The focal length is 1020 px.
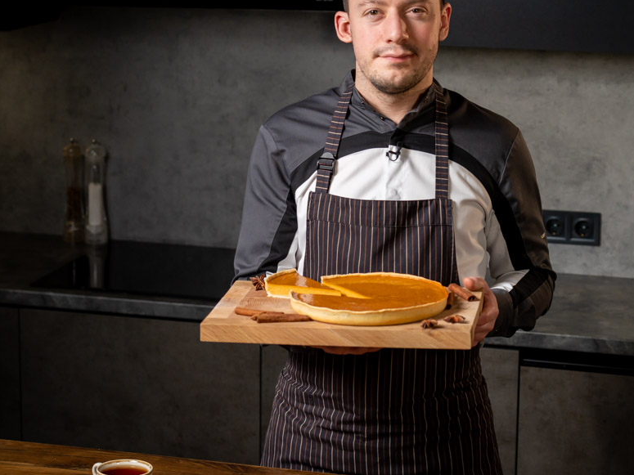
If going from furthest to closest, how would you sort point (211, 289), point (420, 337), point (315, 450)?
1. point (211, 289)
2. point (315, 450)
3. point (420, 337)

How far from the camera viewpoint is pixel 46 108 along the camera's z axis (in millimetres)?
3427

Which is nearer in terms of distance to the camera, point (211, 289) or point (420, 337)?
point (420, 337)

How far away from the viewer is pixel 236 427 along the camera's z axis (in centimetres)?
292

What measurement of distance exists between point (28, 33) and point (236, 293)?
2.06 meters

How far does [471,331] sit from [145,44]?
212 cm

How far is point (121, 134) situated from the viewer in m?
3.38

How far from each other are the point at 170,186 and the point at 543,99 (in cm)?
123

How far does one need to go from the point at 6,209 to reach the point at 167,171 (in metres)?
0.62

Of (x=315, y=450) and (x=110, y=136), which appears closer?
(x=315, y=450)

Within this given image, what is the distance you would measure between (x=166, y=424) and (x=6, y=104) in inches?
49.5

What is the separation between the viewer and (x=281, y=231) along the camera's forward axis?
1.89m

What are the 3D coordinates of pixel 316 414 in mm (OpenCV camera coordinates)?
(-1, 314, 1831)

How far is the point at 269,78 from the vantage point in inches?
127

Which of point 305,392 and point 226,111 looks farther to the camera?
point 226,111

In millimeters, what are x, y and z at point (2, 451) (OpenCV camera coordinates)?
(-527, 360, 1737)

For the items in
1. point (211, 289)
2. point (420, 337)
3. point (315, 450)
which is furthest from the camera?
point (211, 289)

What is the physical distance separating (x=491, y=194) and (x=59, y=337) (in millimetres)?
1581

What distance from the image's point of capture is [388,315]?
1.48 m

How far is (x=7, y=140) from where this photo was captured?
349 cm

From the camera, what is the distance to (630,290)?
2.98 meters

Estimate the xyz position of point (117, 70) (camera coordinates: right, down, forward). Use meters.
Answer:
(-0.65, -0.54, 3.34)

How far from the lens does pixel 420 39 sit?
172 centimetres
